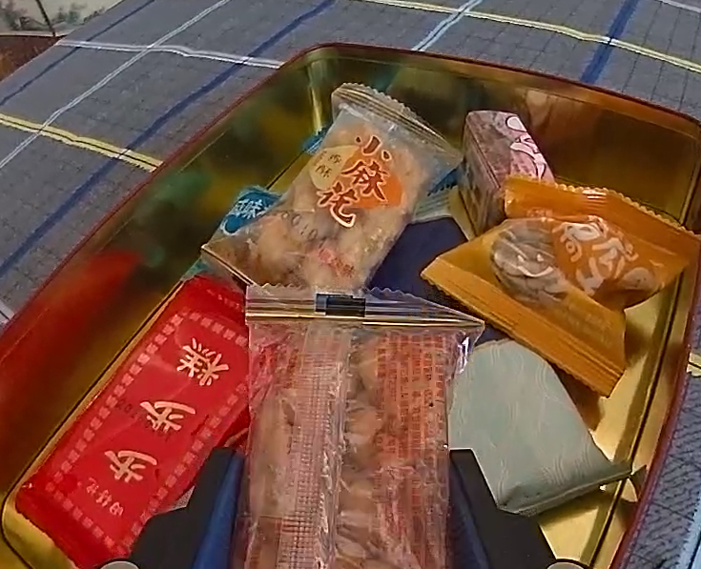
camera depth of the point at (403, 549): 9.8 cm.
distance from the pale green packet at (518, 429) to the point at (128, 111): 30.6 cm.
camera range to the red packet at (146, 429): 16.8 cm.
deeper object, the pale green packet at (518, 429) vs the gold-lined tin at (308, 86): The gold-lined tin.
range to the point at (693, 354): 17.5 cm.
